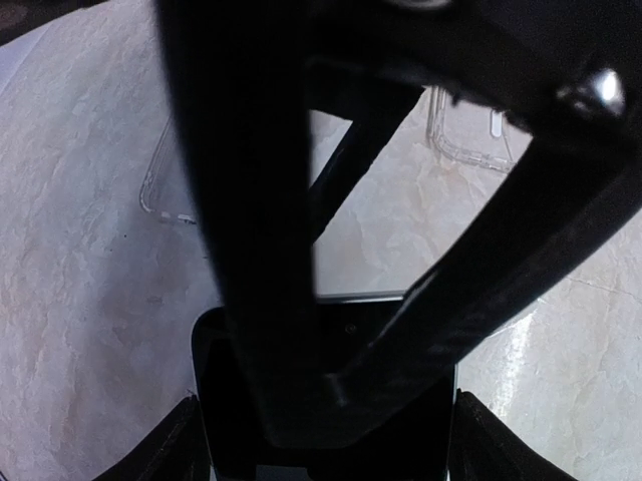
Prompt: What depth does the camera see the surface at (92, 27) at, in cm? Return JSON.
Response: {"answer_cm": 28.2}

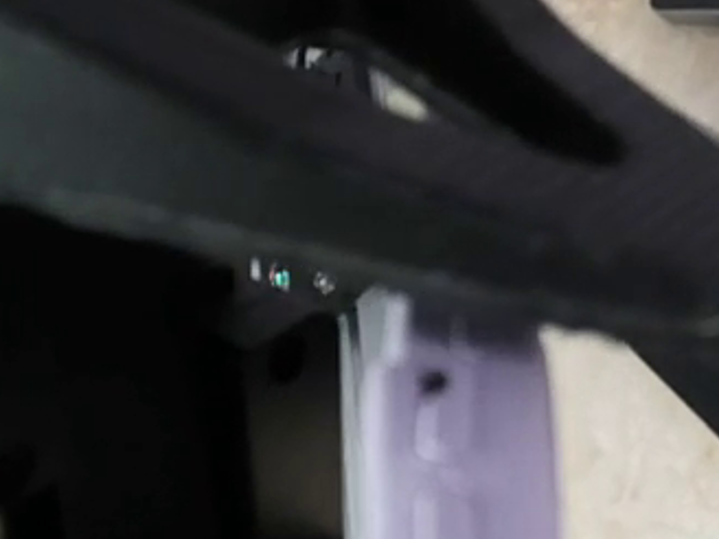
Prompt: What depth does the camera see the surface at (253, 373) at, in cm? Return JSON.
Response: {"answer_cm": 14.3}

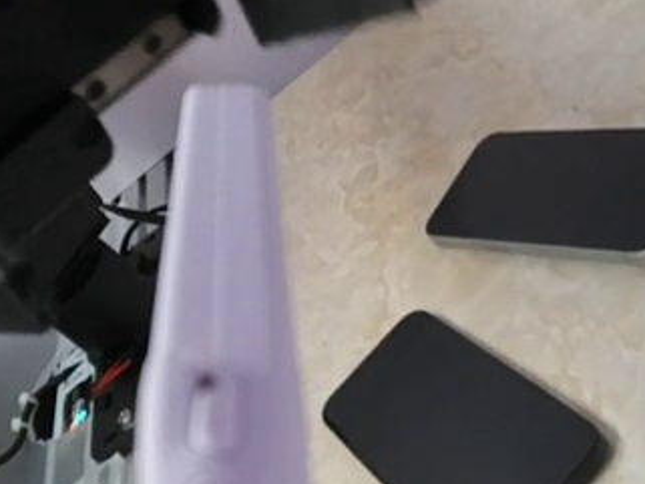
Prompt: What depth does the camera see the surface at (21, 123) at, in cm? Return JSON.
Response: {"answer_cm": 23.6}

